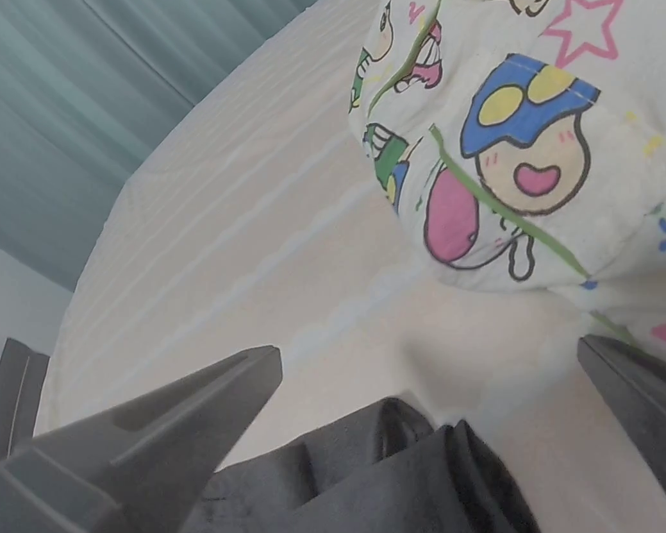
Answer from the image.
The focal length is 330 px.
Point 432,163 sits 3.9 in from the camera.
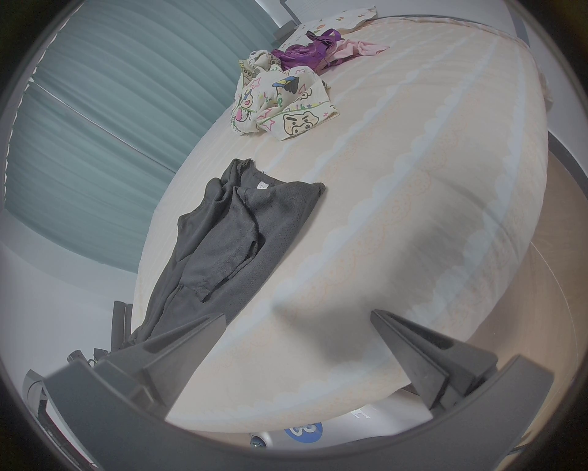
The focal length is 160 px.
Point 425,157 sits 3.8 in from the camera.
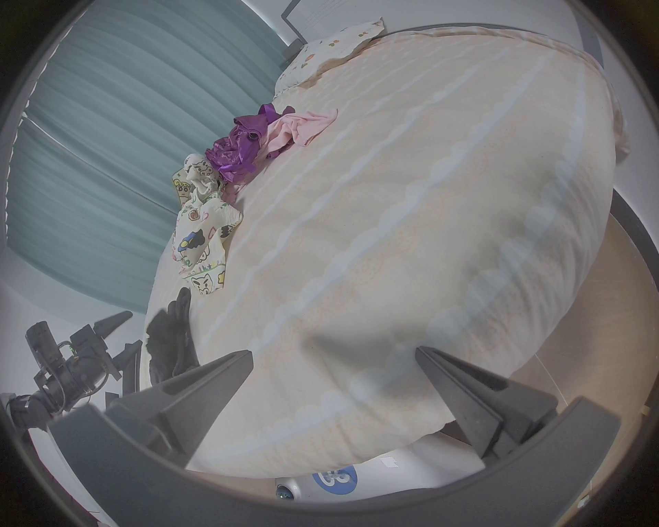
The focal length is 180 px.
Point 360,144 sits 7.0 in from the camera.
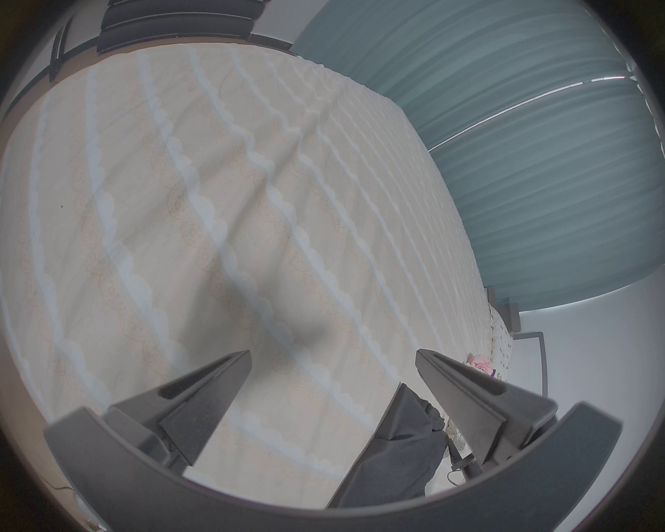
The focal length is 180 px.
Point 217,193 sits 5.4 in from the camera.
